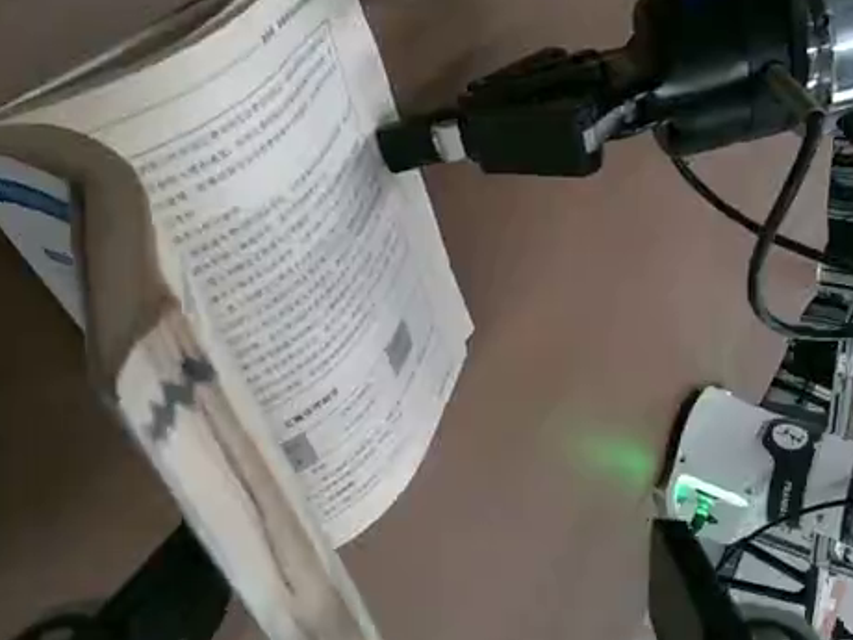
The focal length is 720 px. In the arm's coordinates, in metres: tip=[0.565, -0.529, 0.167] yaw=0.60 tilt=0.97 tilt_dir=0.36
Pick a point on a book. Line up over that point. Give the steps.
Book: at (195, 190)
Going straight down, the gripper lands at: (70, 352)
Gap right in the image ≈ 0.039 m
Gap up in the image ≈ 0.055 m
Image right, in the arm's axes = (cos(yaw), sin(yaw)) = (cos(0.60), sin(0.60)) = (0.825, 0.565)
Image up, in the arm's axes = (-sin(yaw), cos(yaw)) = (-0.565, 0.825)
Move = gap right × image right + gap up × image up = 0.039 × (0.825, 0.565) + 0.055 × (-0.565, 0.825) = (0.001, 0.067) m
New position = tip + move = (0.565, -0.529) + (0.001, 0.067) = (0.566, -0.462) m
Length of the move = √(0.001² + 0.067²) = 0.067 m
Lined up before moving (within 0.02 m)? 0.067 ≥ 0.02, so no
